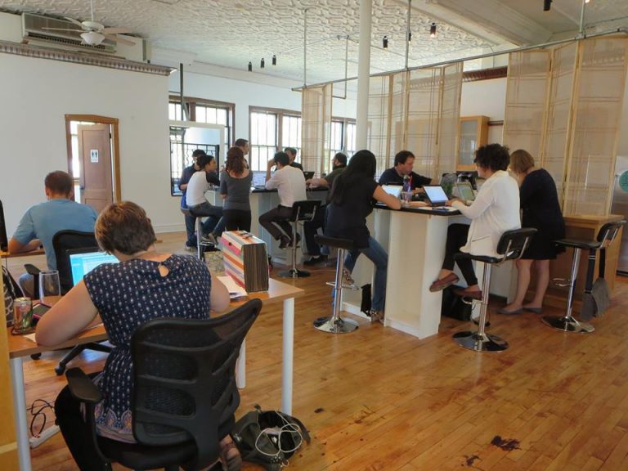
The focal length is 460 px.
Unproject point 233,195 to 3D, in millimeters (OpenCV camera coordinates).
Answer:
(-927, -466, 5254)

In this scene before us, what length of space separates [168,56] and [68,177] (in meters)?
6.51

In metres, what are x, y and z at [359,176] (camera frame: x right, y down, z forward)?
(0.35, -0.46, 3.56)

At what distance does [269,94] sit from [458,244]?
8212 millimetres

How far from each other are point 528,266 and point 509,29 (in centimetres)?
410

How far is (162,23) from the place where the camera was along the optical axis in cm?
691

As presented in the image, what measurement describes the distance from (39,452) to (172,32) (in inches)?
268

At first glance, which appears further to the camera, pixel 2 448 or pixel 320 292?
pixel 320 292

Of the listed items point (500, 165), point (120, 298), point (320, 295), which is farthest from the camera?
point (320, 295)

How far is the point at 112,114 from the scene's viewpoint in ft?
24.7

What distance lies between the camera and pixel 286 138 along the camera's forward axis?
1155 cm

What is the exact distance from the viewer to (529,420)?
256 centimetres

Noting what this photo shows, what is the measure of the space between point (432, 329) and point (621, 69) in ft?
9.35

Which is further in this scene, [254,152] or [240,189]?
[254,152]

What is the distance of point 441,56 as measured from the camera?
8.75 metres

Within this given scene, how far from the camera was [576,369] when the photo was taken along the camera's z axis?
321cm

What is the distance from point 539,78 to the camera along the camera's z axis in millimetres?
4566

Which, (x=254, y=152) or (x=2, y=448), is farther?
(x=254, y=152)

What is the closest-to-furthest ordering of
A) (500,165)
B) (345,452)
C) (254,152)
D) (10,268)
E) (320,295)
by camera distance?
(345,452), (500,165), (320,295), (10,268), (254,152)

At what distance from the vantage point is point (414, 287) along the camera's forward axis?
3.80m

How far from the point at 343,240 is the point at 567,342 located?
6.59 ft

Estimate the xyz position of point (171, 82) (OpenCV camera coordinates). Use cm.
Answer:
(-285, -306, 911)

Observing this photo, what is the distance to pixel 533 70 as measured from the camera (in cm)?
460
